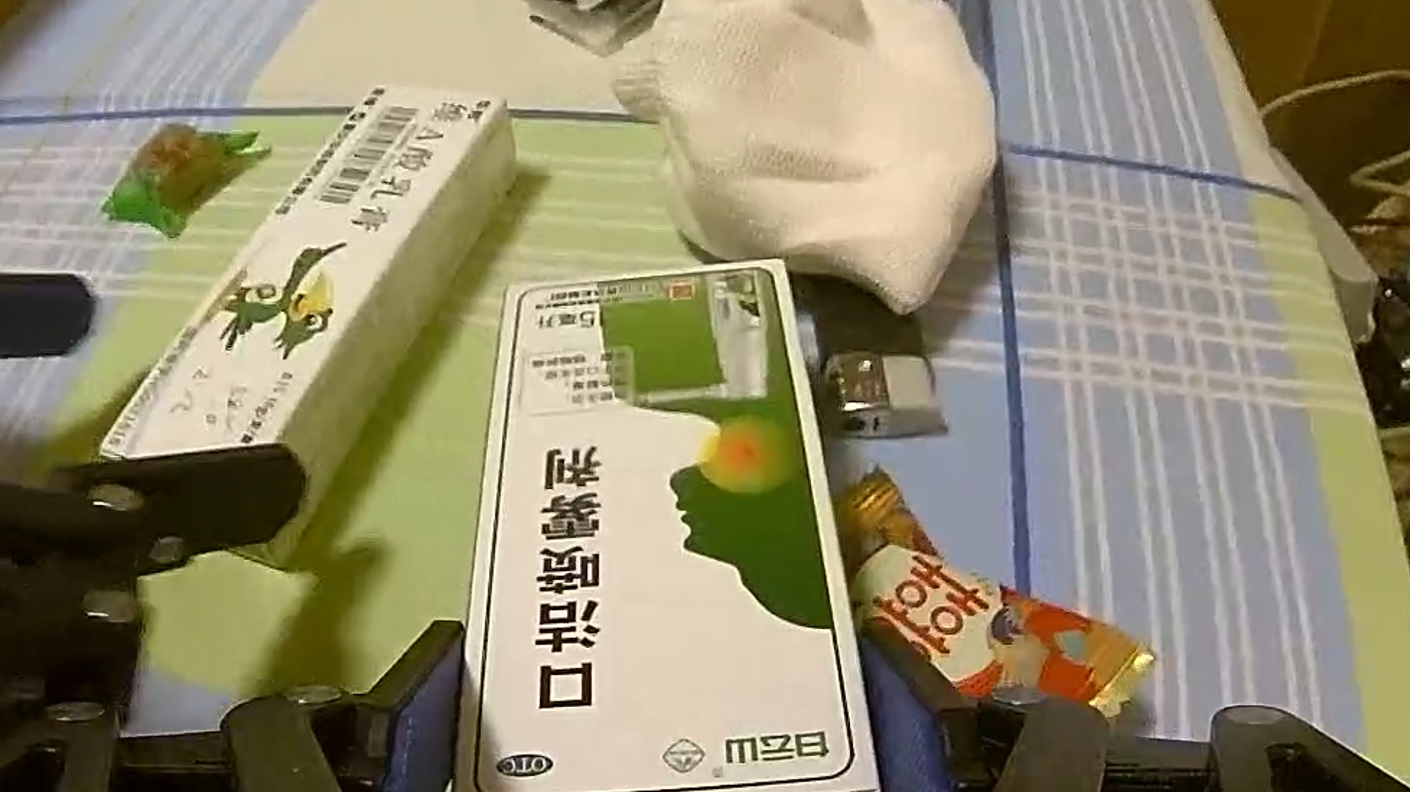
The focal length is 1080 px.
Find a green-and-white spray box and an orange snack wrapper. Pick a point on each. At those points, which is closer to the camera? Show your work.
Green-and-white spray box: at (663, 547), depth ≈ 14.2 cm
Orange snack wrapper: at (973, 619), depth ≈ 17.1 cm
Compare the depths: 14.2 < 17.1
Closer to the camera: green-and-white spray box
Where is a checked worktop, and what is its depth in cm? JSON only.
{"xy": [1146, 258], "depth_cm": 25.2}
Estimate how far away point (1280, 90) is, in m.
0.731
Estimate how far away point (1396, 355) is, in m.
0.599
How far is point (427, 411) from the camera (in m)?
0.233
